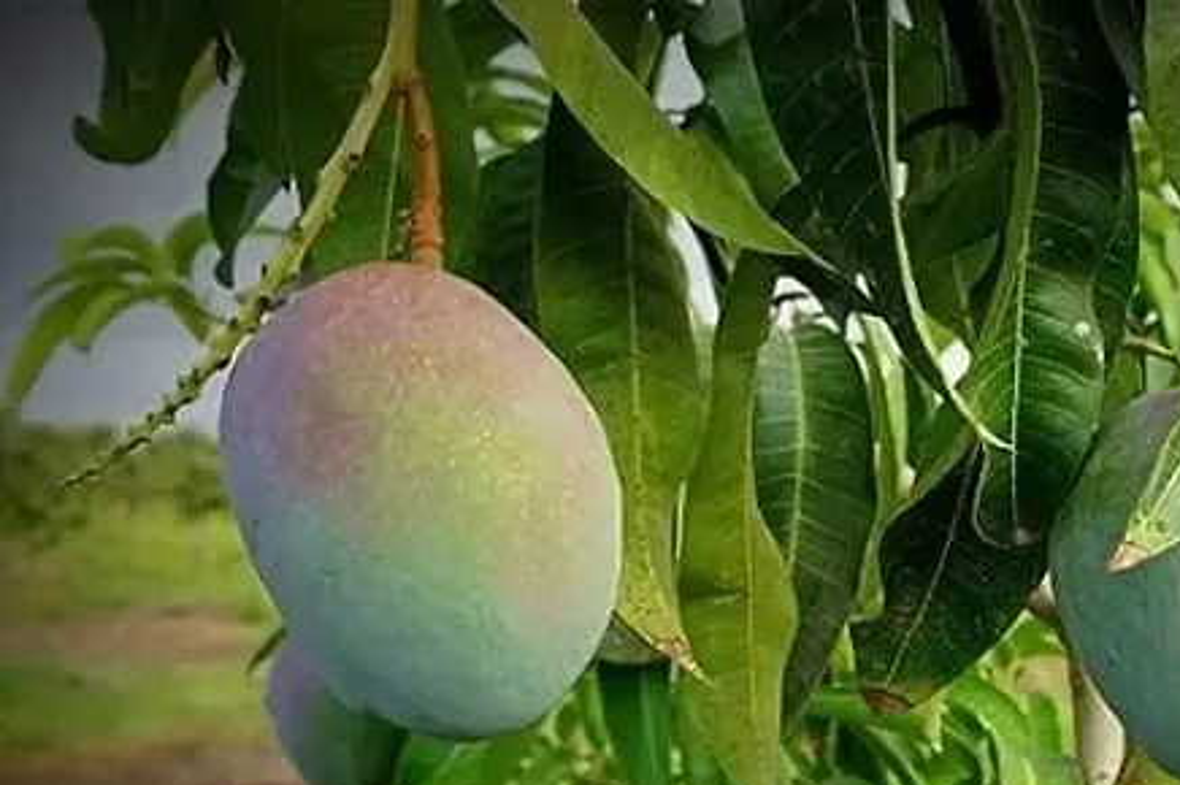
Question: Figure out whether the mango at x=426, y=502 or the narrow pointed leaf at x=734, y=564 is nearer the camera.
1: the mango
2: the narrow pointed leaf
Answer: 1

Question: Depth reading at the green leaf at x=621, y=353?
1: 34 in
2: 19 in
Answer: 1

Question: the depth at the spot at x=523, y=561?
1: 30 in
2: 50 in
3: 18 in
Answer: 1

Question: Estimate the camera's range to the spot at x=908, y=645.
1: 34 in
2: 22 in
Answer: 1

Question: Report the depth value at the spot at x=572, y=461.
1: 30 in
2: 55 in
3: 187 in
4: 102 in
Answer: 1

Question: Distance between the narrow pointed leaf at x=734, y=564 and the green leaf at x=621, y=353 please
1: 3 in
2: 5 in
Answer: 1

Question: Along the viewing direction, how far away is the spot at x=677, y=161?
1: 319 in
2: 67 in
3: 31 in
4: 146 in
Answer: 3

